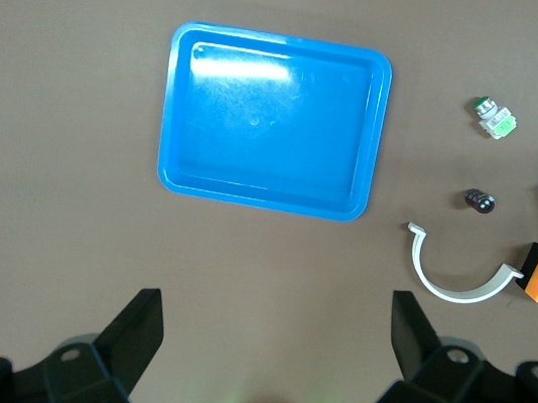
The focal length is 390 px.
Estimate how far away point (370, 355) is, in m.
0.676
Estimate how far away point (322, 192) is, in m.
0.634
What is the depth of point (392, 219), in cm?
63.7
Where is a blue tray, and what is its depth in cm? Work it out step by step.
Position in the image: (272, 123)
Edge pixels: (164, 103), (379, 139)
Size in pixels = √((379 - 164)² + (139 - 103)²) = 218 px
Real size ≈ 33.3 cm
Depth = focal length × real size / size in pixels = 390 × 33.3 / 218 = 59.6 cm
